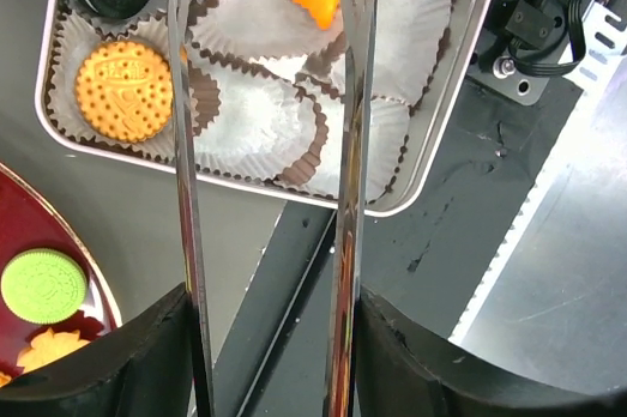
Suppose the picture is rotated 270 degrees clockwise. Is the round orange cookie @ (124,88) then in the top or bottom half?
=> Bottom
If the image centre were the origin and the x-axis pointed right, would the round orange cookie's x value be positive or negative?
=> Negative
